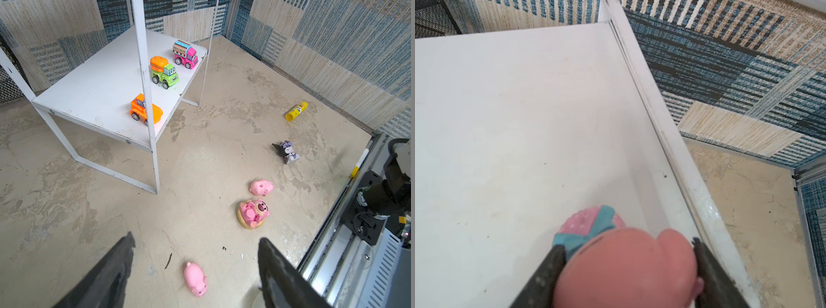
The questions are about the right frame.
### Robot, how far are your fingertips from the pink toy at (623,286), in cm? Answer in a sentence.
From the end effector fingertips to the pink toy at (623,286) it is 2.8 cm.

